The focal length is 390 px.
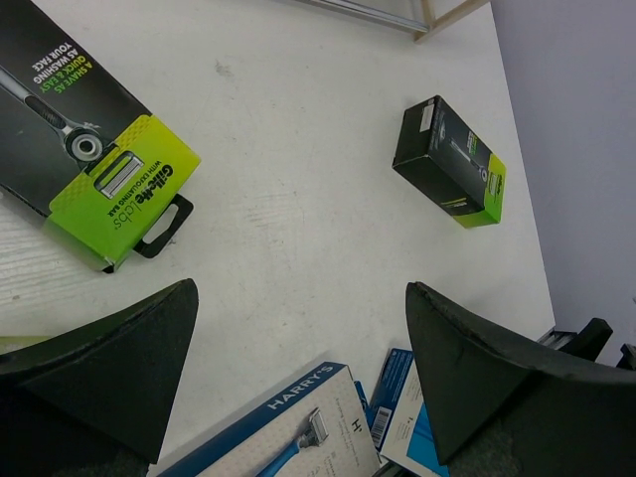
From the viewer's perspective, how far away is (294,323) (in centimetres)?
38.3

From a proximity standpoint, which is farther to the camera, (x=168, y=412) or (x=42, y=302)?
(x=42, y=302)

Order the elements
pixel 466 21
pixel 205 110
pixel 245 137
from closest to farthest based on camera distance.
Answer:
pixel 205 110
pixel 245 137
pixel 466 21

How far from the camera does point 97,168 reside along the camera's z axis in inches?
9.52

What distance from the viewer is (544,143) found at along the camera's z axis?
77.8 cm

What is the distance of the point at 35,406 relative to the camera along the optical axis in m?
0.064

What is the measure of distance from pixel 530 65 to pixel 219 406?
835 mm

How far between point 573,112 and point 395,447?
0.696 meters

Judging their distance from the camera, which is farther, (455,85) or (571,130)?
(571,130)

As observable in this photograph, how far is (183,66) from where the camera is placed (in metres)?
0.342

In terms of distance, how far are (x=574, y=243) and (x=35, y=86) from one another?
875 millimetres

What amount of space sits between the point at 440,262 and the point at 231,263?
1.048 ft

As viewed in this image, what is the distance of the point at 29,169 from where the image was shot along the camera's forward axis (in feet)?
0.718

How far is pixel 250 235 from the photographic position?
36.4 centimetres

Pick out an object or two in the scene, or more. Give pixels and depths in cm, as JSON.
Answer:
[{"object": "flat black-and-green pack", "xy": [94, 164], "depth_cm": 24.1}]

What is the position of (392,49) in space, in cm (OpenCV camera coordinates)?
(10.5, -26.6, 53.4)

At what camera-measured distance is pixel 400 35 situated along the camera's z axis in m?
0.551

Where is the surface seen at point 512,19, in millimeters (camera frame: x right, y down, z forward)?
(396, -451, 780)
